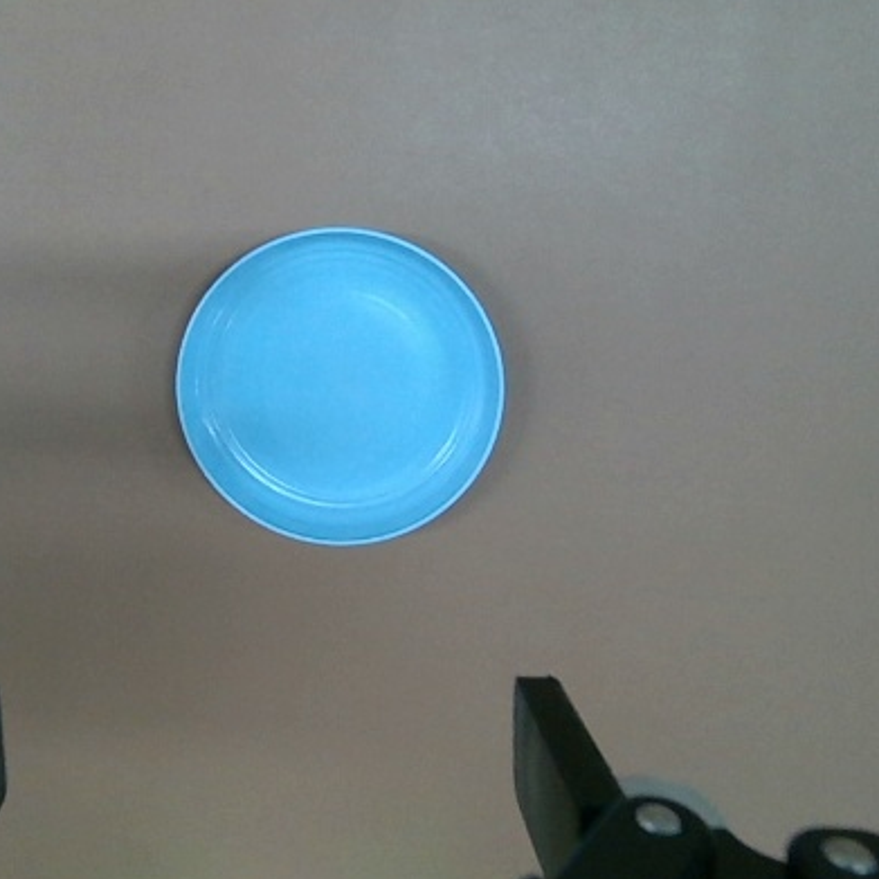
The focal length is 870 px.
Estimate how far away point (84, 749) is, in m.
0.623
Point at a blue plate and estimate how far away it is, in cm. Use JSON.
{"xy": [342, 385], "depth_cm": 54.4}
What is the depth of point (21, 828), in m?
0.642
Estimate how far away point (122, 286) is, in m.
0.546
